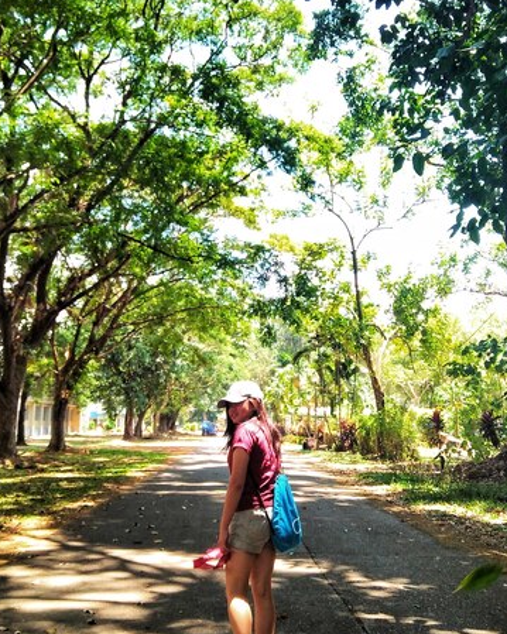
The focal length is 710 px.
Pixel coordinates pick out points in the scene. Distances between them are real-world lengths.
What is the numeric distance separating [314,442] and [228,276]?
1895 cm

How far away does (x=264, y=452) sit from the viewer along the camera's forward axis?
4.17 m

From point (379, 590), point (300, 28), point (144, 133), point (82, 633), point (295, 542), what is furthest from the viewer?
point (300, 28)

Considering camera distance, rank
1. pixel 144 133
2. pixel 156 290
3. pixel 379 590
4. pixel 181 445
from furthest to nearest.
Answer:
1. pixel 181 445
2. pixel 156 290
3. pixel 144 133
4. pixel 379 590

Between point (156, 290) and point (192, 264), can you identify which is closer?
point (192, 264)

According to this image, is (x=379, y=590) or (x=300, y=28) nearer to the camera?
(x=379, y=590)

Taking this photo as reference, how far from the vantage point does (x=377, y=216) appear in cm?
2711

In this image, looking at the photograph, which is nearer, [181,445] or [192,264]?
[192,264]

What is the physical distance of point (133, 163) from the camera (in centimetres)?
1398

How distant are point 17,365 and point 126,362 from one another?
2225 centimetres

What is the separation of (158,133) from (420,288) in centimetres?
1360

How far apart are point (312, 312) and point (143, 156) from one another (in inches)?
433

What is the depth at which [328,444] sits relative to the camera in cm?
3610

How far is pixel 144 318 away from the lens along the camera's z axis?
29047 millimetres

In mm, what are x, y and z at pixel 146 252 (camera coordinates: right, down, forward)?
(-2532, -1534, 16594)

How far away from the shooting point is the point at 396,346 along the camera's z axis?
31.1m

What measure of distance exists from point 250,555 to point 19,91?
33.2 ft

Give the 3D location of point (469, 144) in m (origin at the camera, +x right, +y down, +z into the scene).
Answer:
(1.75, -1.40, 5.72)

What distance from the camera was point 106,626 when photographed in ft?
16.7

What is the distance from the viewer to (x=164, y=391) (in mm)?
49385

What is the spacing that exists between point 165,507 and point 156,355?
108ft

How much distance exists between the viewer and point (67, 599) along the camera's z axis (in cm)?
580

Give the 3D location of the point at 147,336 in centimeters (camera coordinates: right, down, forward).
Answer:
(-567, 105, 3786)
